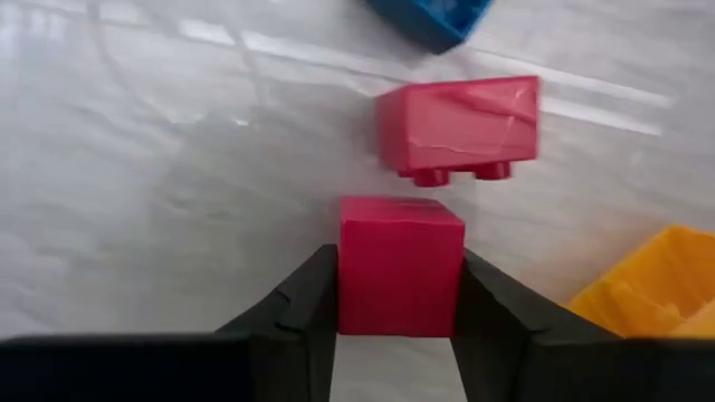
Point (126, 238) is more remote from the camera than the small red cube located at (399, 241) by 26 mm.
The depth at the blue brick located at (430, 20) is 91 mm.
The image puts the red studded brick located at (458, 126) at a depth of 81 mm.
